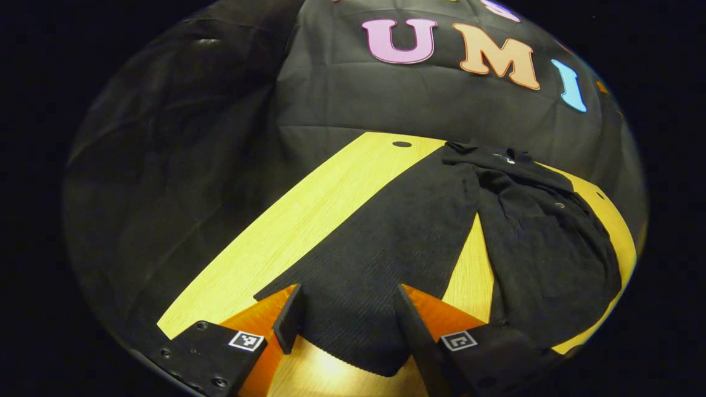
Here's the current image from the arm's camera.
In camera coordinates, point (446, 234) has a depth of 7 inches.
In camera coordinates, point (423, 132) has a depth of 25 inches.
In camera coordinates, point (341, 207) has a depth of 9 inches.
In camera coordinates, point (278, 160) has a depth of 32 inches.
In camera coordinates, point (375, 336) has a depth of 4 inches.
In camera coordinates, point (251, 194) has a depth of 25 inches.
